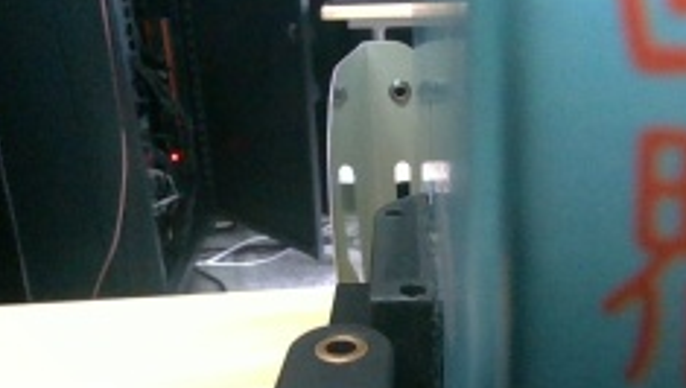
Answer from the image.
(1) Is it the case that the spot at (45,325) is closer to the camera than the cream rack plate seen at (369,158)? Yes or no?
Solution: no
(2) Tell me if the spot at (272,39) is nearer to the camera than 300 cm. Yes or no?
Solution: yes
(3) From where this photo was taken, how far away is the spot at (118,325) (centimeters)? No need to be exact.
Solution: approx. 40 cm
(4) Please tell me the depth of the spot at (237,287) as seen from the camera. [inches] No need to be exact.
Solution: approx. 70 in
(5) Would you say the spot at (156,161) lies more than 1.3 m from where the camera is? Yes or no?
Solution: yes
